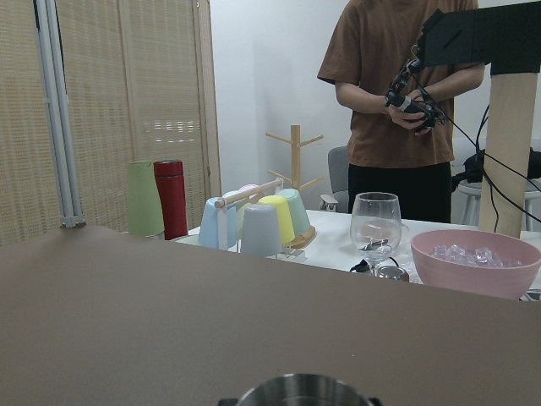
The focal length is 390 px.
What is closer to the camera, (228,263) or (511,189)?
(228,263)

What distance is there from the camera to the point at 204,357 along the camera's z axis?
367mm

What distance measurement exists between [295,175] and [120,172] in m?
0.842

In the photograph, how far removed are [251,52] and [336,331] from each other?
2496 millimetres

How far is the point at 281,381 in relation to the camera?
10.58 inches

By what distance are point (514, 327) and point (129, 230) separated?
68.6 cm

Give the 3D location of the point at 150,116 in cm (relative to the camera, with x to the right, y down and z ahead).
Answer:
(-51.5, -38.2, 168.7)

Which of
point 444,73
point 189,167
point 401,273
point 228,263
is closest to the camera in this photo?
point 228,263

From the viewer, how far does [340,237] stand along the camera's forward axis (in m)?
1.034

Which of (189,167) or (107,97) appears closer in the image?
(107,97)

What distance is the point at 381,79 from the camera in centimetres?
136.4

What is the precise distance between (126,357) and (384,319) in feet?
0.866

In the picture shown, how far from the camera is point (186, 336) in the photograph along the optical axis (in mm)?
402

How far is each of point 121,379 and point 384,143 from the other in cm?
125.6

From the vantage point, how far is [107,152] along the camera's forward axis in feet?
4.935

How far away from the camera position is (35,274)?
0.573 m

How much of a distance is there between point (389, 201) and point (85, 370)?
1.416ft

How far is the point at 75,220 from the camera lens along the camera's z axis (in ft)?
2.609

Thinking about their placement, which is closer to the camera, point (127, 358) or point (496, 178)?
point (127, 358)

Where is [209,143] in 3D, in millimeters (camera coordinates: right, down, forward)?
(-319, -319, 2028)

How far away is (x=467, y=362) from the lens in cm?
34.7

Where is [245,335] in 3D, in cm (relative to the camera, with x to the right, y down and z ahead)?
(-2.6, 13.2, 40.0)

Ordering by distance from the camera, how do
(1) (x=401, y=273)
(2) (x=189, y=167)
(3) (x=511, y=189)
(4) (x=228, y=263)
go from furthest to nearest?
(2) (x=189, y=167)
(3) (x=511, y=189)
(1) (x=401, y=273)
(4) (x=228, y=263)
